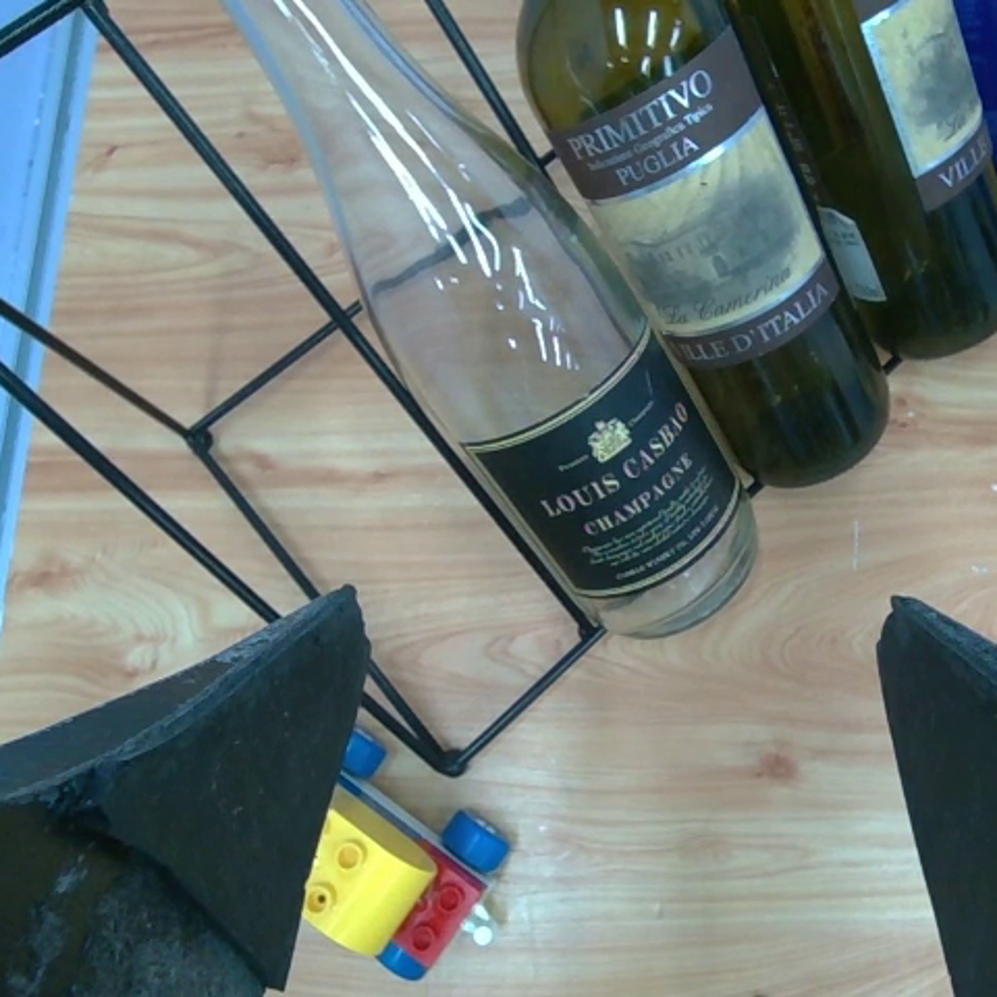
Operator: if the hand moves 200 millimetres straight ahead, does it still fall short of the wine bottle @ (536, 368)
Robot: no
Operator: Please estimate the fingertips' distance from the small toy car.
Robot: 194 millimetres.
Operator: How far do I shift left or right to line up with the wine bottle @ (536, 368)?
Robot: For the wine bottle @ (536, 368): 28 millimetres left.
